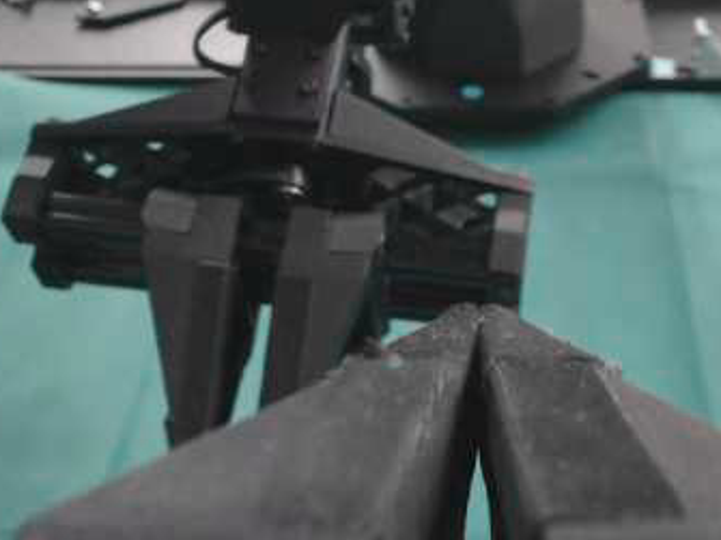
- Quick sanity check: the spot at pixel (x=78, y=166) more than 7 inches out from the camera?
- yes
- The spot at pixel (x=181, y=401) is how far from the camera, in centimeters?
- ~30.7 centimeters
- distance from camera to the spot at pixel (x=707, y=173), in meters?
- ~0.633 meters
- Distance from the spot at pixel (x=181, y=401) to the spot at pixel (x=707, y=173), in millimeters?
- ~391 millimeters
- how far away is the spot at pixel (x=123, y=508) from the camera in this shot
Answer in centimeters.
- ~6.4 centimeters
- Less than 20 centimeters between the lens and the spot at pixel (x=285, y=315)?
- no
